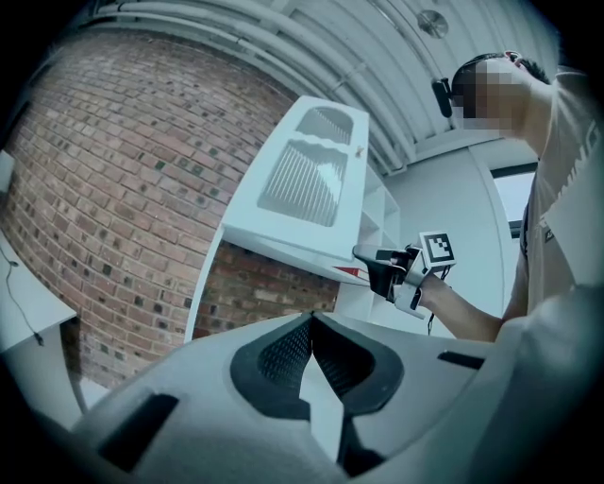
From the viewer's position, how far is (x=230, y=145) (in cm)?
58.5

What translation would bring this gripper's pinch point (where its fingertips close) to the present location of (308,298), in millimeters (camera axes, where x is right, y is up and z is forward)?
(11, -271, 681)

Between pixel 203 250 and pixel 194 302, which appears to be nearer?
pixel 194 302

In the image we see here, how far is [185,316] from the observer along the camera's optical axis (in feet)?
1.435

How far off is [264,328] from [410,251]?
0.892 feet

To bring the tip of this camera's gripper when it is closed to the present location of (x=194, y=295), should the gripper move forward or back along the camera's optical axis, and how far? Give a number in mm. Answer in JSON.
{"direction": "forward", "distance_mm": 141}

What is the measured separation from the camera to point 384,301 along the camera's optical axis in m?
0.822

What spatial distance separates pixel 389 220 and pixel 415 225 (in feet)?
1.319

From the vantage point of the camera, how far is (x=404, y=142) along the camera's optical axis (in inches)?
37.69

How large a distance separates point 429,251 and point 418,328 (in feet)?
3.692

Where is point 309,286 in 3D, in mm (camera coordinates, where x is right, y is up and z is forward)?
(25, -259, 801)

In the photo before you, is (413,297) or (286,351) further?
(413,297)

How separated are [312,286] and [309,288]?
2.8 cm

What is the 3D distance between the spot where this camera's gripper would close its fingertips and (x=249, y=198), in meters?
0.289

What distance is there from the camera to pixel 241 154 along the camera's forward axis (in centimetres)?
61.7

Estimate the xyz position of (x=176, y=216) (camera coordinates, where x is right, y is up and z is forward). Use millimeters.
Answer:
(-509, 103, 450)

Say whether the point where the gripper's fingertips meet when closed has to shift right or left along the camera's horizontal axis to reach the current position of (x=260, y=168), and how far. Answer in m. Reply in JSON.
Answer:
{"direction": "left", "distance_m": 0.121}

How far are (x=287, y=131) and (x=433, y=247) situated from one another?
49.3 cm

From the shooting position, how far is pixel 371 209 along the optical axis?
2.774ft

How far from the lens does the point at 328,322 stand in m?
0.087

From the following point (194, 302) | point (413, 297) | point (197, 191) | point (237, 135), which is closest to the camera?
point (413, 297)

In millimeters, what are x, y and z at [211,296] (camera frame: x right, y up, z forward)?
(-383, -225, 510)

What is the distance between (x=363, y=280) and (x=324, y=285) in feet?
1.063

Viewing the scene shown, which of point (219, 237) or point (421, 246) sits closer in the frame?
point (421, 246)

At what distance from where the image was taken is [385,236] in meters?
0.805

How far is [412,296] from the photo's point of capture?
0.697ft

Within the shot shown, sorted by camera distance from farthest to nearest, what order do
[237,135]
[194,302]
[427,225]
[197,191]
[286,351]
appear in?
[427,225] → [237,135] → [197,191] → [194,302] → [286,351]
